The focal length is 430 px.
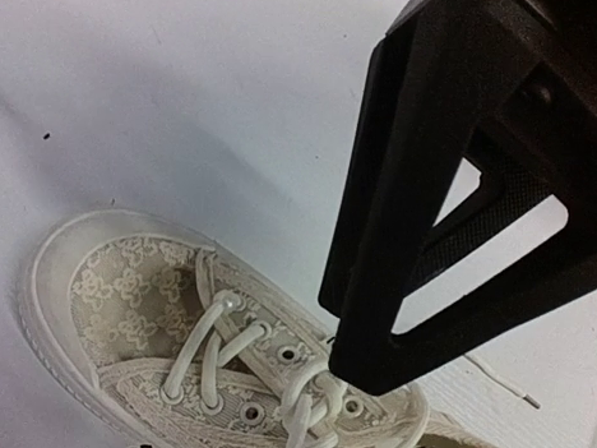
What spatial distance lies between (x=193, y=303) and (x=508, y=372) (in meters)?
0.211

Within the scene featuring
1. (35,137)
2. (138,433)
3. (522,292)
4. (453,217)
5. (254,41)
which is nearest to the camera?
(522,292)

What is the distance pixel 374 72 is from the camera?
0.365ft

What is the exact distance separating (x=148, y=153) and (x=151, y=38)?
0.111m

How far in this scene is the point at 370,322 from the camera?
81 millimetres

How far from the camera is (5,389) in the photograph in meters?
0.166

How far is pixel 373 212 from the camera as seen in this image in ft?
0.247

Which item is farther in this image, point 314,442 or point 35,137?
point 35,137

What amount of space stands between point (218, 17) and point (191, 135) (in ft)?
0.438

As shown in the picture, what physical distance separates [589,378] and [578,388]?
0.020 meters

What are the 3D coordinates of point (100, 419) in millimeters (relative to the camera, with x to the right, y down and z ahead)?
(-94, 92, 176)

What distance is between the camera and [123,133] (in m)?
0.253

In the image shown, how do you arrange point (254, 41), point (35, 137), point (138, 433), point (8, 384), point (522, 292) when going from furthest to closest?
point (254, 41) > point (35, 137) > point (8, 384) > point (138, 433) > point (522, 292)

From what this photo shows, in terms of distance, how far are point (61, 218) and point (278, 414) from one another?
158mm

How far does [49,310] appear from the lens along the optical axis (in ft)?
0.485

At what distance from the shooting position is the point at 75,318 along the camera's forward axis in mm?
150

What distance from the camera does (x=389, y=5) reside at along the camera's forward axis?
1.394ft

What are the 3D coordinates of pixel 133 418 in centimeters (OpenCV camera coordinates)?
(-6.3, 7.3, 14.5)

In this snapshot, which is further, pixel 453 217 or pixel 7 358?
pixel 7 358

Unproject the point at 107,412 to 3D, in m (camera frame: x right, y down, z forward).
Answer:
(-0.075, 0.073, 0.147)

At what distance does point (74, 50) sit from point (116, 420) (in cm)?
25.7

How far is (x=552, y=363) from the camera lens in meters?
0.273
